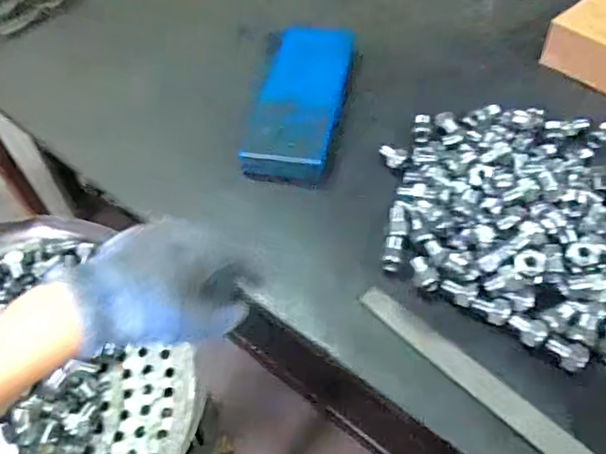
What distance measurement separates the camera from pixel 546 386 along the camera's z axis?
0.447 meters

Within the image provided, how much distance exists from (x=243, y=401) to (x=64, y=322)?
74.3 centimetres

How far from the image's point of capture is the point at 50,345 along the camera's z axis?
0.933ft

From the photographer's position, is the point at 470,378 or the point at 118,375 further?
the point at 118,375

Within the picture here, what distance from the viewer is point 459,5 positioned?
0.872 metres

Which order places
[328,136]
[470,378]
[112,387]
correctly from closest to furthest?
[470,378] → [112,387] → [328,136]

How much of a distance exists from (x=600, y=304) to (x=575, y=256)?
43 mm

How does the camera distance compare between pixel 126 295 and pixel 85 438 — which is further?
pixel 85 438

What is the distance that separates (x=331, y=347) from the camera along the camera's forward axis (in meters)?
0.487

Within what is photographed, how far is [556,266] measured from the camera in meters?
0.481

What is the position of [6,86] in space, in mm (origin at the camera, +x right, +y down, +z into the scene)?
(-429, -204, 813)

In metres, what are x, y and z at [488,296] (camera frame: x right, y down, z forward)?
(0.154, 0.058, 0.472)

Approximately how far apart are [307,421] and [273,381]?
93 mm

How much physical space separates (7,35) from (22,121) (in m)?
0.123

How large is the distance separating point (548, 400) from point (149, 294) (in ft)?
1.048

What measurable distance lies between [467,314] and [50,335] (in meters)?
0.333

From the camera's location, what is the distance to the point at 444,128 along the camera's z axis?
62.0 centimetres

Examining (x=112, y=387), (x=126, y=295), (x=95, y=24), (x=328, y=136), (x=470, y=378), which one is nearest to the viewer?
(x=126, y=295)

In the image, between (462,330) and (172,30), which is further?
(172,30)

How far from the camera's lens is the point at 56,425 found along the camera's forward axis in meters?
0.473

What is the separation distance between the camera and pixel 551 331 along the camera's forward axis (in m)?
0.456

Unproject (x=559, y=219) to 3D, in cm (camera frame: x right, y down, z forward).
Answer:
(21.7, -0.6, 48.2)

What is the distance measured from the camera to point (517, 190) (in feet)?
1.693
